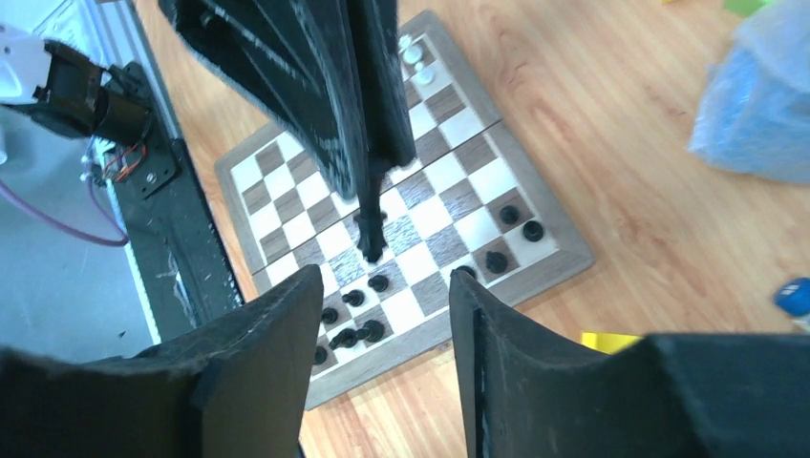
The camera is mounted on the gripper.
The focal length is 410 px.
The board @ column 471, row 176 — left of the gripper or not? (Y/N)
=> N
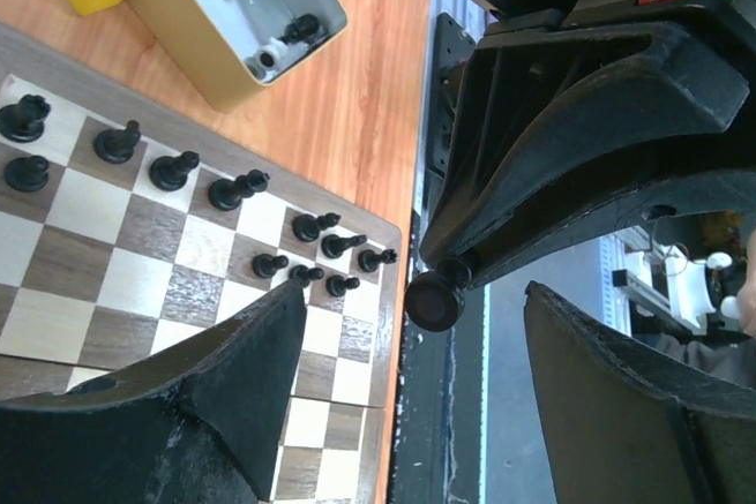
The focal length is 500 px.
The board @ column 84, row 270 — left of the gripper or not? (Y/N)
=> Y
